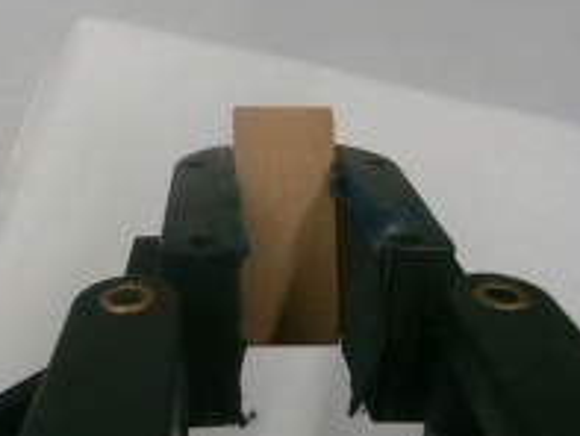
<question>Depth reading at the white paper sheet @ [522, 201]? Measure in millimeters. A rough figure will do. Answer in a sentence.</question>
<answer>The camera depth at the white paper sheet @ [522, 201] is 167mm.</answer>
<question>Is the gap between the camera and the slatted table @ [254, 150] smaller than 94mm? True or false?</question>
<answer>No slatted table in view, so I can't say.</answer>
